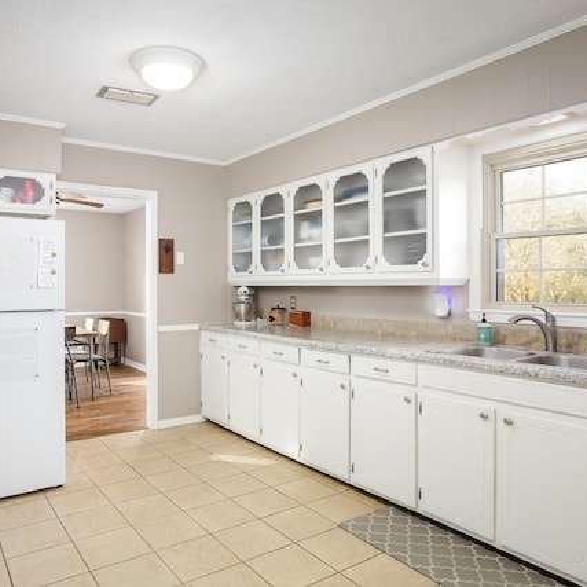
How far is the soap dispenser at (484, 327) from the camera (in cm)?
300.6
